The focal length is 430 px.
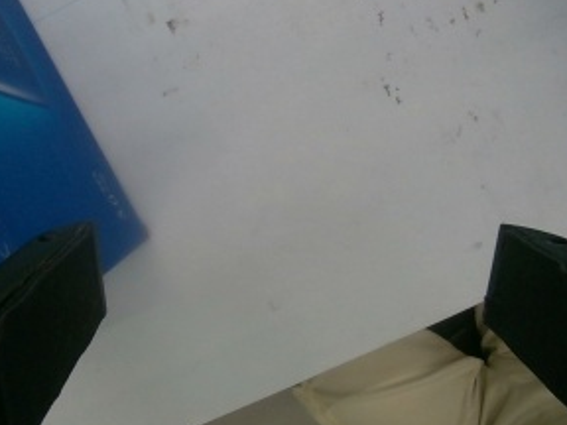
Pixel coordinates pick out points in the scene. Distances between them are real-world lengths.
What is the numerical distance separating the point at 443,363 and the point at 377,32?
340 millimetres

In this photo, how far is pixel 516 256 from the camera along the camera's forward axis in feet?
0.29

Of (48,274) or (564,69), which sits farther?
(564,69)

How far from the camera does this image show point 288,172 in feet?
0.93

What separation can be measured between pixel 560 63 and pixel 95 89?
300 mm

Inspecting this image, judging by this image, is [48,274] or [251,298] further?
[251,298]

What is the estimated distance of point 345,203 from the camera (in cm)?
29.0

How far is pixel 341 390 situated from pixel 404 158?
0.26 meters

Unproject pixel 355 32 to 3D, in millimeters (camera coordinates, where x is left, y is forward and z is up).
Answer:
(-45, 274, 114)

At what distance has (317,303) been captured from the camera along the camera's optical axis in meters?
0.30

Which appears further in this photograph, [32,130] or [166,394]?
[166,394]

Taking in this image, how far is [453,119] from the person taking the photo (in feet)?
0.94

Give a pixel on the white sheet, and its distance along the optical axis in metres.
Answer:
(306, 152), 0.283 metres

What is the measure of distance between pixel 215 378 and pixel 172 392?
3.3cm

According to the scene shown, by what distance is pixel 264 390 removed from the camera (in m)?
0.30

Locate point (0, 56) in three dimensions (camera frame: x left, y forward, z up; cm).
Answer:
(13.6, 19.3, 7.5)

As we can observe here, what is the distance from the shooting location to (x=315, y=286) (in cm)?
29.7

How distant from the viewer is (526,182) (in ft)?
0.98
